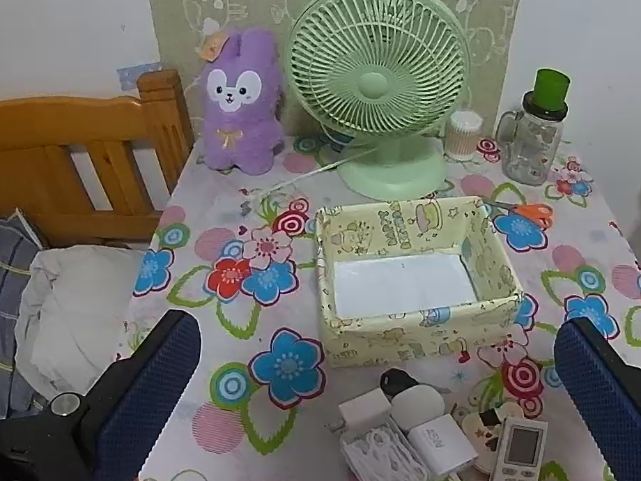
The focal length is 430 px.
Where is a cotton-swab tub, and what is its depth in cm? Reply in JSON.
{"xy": [465, 136], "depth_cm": 69.1}
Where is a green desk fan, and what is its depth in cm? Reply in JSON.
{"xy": [380, 74], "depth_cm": 45.8}
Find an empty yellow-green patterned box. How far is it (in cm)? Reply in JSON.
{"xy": [415, 279], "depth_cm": 51.7}
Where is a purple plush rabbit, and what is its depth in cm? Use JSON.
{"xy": [237, 102], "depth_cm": 61.2}
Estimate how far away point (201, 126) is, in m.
0.730
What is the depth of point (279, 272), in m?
0.530
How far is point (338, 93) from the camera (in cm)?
48.7
